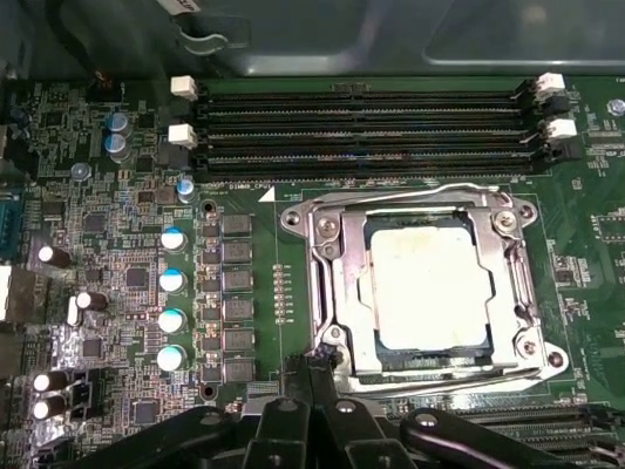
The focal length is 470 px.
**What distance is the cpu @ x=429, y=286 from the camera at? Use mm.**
Approximately 170mm.

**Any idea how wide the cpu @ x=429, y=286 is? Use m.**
Approximately 0.045m.

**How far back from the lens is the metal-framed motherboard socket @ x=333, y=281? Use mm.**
Approximately 171mm.

